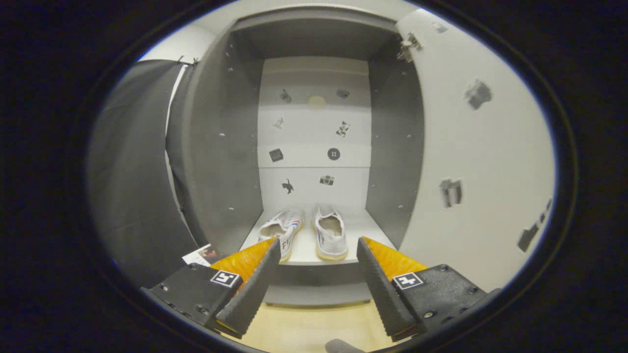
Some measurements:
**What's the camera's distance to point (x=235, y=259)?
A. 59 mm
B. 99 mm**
B.

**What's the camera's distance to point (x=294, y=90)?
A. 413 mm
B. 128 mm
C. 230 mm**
A.

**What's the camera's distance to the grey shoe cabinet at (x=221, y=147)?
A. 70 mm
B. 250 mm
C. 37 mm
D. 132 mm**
B.

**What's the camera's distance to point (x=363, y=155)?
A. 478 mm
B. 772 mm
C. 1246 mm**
A.

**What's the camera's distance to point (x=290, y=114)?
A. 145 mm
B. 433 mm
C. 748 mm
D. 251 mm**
B.

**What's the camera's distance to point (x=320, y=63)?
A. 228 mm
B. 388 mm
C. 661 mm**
B.

